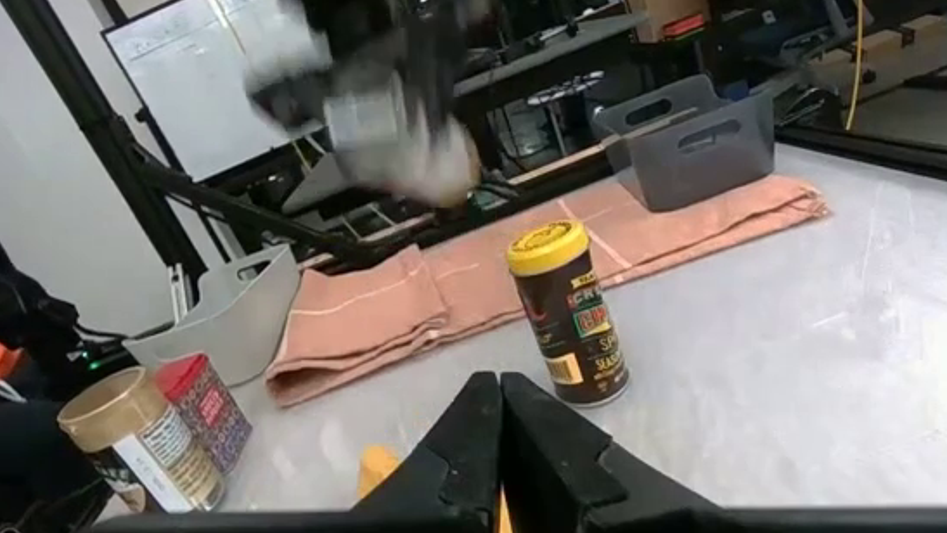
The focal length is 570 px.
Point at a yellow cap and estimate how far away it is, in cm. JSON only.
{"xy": [556, 243], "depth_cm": 31.8}
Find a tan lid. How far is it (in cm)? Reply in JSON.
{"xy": [122, 404], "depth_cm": 35.9}
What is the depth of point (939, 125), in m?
2.332
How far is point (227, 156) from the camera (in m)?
2.960
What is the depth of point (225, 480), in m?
0.440
